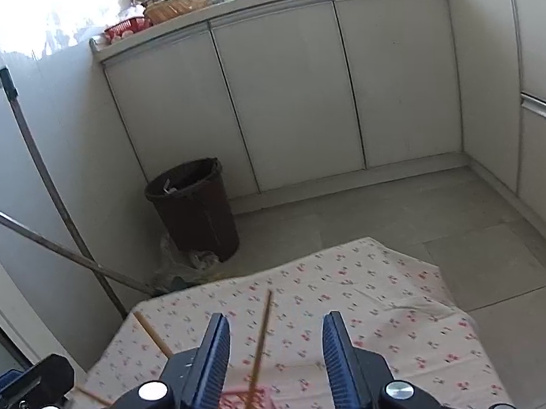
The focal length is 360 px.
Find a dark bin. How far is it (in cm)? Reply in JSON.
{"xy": [188, 196], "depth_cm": 99.4}
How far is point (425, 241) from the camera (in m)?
0.994
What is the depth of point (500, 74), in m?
0.789
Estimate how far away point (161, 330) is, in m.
0.570
